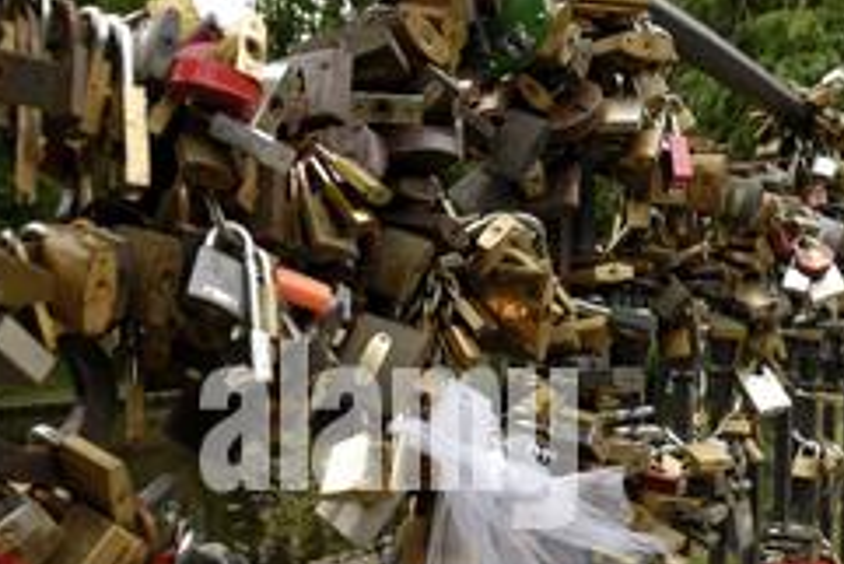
- the padlock at (131, 113) tip-to-tip length: 6.9cm
- deeper of the brass padlock at (82, 278) and the green padlock at (520, 26): the green padlock
